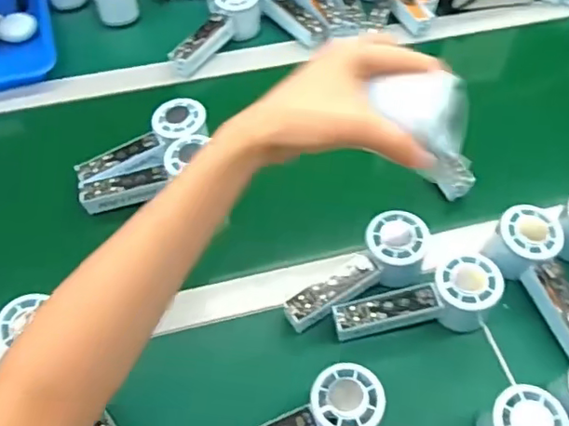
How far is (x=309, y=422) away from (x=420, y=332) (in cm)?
15.2

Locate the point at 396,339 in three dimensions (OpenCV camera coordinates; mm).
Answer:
(105, 119, 554)

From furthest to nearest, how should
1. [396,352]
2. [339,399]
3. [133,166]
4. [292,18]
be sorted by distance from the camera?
[292,18]
[133,166]
[396,352]
[339,399]

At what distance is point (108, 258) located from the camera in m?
0.36

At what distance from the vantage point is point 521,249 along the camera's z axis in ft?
1.82

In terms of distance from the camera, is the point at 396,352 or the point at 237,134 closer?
the point at 237,134

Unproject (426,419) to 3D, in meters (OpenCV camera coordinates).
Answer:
(0.125, 0.182, 0.516)

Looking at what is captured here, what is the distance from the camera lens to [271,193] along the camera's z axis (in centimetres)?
112.3

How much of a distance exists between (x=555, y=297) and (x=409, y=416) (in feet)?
0.57

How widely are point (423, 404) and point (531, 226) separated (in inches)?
7.72

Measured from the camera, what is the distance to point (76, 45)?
859 millimetres

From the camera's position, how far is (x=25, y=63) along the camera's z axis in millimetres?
799

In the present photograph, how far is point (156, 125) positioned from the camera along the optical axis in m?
0.65

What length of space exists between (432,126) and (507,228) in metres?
0.21

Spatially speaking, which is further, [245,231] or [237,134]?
[245,231]

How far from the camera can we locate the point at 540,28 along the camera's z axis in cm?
99.2

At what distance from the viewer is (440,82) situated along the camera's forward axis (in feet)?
1.27

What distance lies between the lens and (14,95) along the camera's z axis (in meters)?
0.75

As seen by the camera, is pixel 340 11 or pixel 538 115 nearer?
pixel 340 11

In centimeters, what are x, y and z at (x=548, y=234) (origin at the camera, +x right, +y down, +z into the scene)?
(25.1, 2.1, 55.8)

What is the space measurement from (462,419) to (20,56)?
0.71 m

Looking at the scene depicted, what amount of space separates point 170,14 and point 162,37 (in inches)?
1.47

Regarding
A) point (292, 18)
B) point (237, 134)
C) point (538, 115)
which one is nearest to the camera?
point (237, 134)
